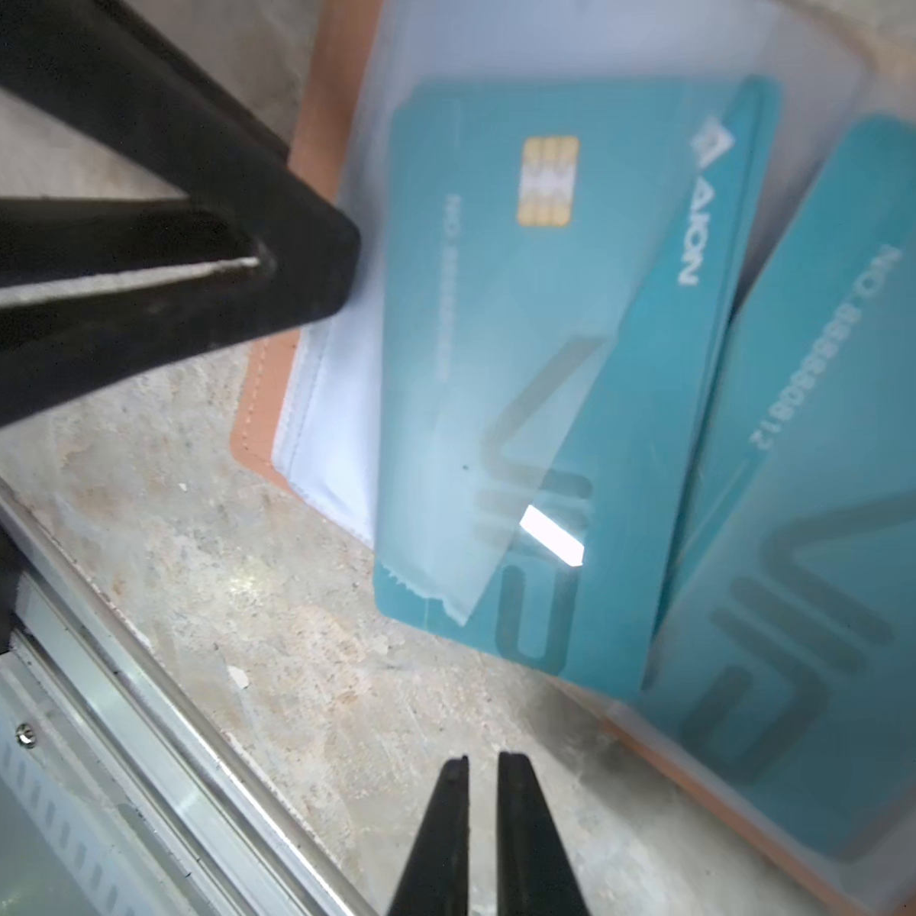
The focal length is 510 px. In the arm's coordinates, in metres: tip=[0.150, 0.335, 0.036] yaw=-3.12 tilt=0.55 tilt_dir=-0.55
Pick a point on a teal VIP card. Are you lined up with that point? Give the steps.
Teal VIP card: at (572, 198)
Spot straight below the gripper: (522, 722)
Error right in the picture ≈ 0.013 m
Error up in the picture ≈ 0.094 m
Picture right, in the arm's axes = (cos(yaw), sin(yaw)) = (cos(-3.12), sin(-3.12)) = (-1.000, -0.022)
Picture up, in the arm's axes = (-sin(yaw), cos(yaw)) = (0.022, -1.000)
Move = error right × picture right + error up × picture up = 0.013 × (-1.000, -0.022) + 0.094 × (0.022, -1.000) = (-0.011, -0.094) m
Target = tip + move = (0.150, 0.335) + (-0.011, -0.094) = (0.139, 0.241) m
Length of the move = √((-0.011)² + (-0.094)²) = 0.095 m
Lined up (within 0.02 m)? 0.095 ≥ 0.02, so no
